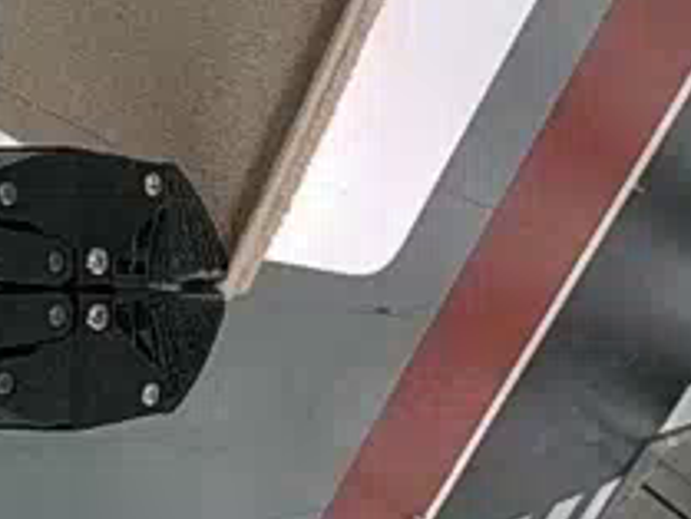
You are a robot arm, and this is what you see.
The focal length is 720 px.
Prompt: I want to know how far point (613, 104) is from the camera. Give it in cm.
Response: About 249 centimeters.

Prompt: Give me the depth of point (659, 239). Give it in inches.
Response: About 140 inches.

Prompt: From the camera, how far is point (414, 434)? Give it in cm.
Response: About 279 centimeters.

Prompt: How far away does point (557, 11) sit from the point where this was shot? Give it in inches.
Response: About 78 inches.

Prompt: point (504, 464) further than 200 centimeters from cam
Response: Yep.

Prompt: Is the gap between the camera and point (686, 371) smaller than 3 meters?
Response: Nope.

